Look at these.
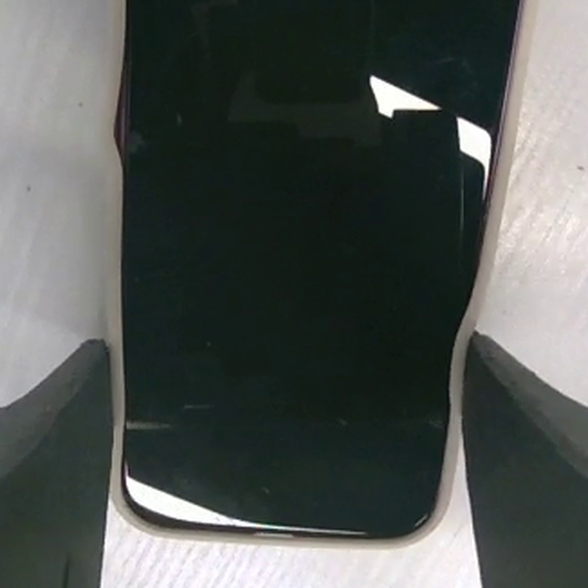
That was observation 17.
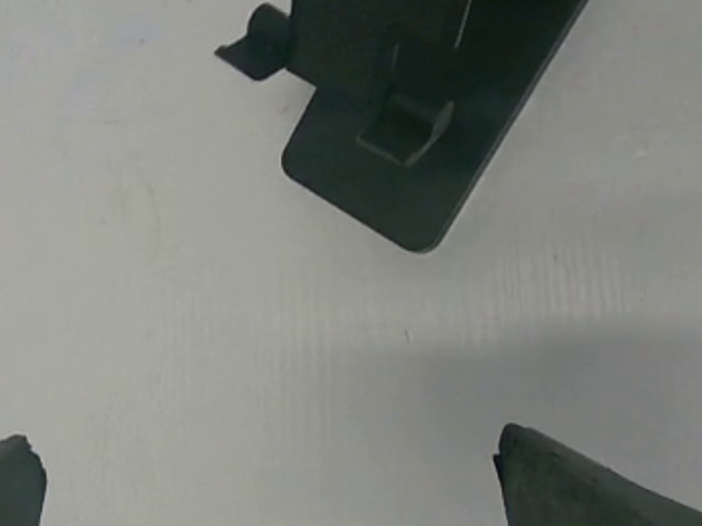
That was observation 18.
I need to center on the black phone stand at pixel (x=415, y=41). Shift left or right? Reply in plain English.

In this image, the black phone stand at pixel (x=415, y=41) sits on the gripper's right.

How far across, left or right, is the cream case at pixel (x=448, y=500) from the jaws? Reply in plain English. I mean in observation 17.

I need to move sideways to line up with the cream case at pixel (x=448, y=500), and the move is 36 mm to the right.

